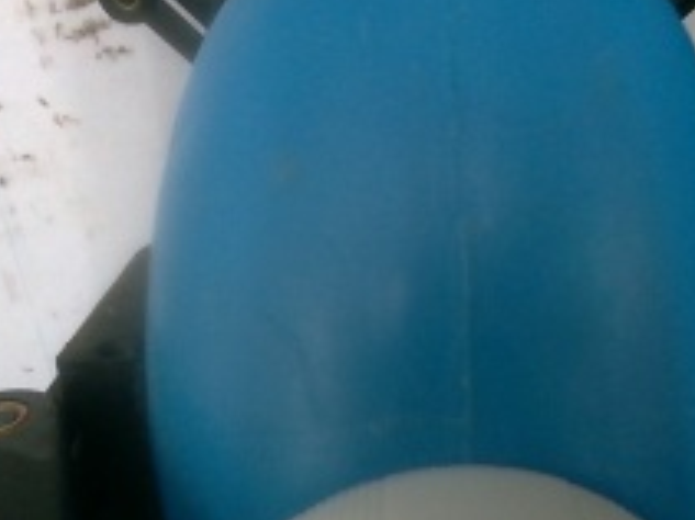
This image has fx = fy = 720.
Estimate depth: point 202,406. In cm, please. Looks like 6.8 centimetres.
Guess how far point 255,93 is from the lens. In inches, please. 2.7 inches, roughly.
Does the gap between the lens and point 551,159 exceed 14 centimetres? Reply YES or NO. NO.
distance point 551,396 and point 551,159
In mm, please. Somewhere around 21 millimetres.
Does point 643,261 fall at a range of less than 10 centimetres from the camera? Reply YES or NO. YES.
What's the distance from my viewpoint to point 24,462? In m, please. It's roughly 0.065 metres from the lens.
